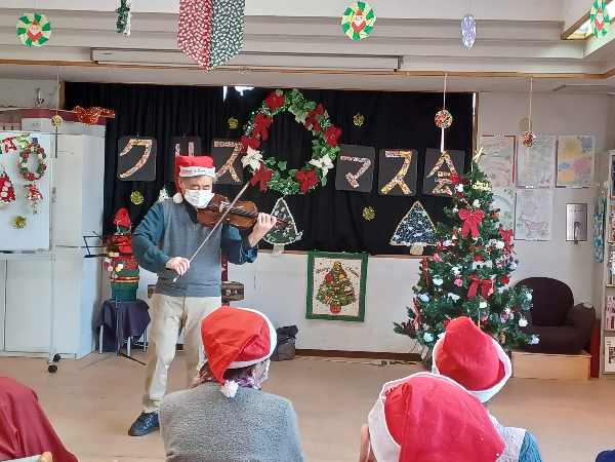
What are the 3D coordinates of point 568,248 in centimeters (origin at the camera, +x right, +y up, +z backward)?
(233, -16, -707)

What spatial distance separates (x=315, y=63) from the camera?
5.96m

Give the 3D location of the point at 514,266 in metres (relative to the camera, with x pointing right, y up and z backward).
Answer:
(1.58, -0.27, -6.07)

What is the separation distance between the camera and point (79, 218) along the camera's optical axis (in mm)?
6770

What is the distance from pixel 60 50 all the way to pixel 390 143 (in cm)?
292

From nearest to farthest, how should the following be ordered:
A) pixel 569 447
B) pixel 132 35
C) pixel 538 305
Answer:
pixel 569 447 → pixel 132 35 → pixel 538 305

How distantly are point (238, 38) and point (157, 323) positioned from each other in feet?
5.57

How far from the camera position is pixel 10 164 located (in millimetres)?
6199

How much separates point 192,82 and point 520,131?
9.64 feet

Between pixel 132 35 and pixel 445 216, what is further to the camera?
pixel 445 216

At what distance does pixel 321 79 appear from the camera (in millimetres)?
6574

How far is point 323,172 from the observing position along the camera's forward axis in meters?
7.14

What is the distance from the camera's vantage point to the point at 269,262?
722 centimetres

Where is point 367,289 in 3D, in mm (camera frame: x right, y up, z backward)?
(542, -524, -7168)

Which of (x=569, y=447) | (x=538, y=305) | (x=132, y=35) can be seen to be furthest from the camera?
(x=538, y=305)

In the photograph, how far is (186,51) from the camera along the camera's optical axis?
4.39 m

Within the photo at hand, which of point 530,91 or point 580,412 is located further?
point 530,91

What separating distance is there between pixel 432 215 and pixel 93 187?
9.90 ft

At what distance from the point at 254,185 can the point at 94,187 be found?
4.63ft

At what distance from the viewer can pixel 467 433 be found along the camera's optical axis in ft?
5.46

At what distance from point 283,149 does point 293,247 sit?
2.96 feet

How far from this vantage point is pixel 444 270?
5992 millimetres

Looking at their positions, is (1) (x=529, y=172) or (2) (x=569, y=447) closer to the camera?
(2) (x=569, y=447)
